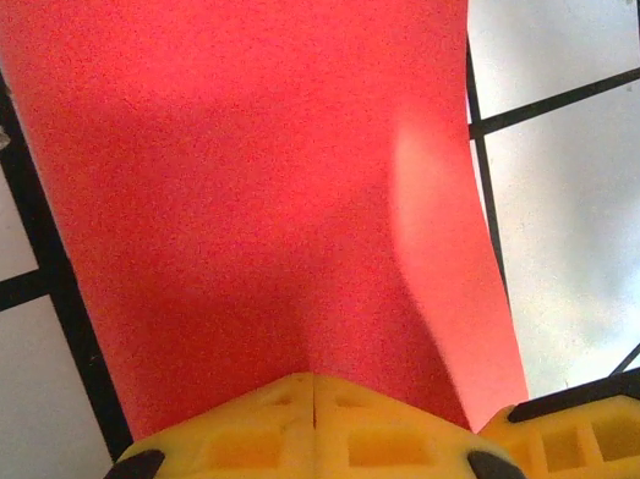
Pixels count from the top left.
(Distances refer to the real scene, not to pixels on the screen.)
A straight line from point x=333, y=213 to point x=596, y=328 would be 12 centimeters long.
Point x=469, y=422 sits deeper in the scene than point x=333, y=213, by 3 centimeters.
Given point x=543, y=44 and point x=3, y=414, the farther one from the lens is point x=543, y=44.
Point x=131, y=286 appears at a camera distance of 8 centimeters.
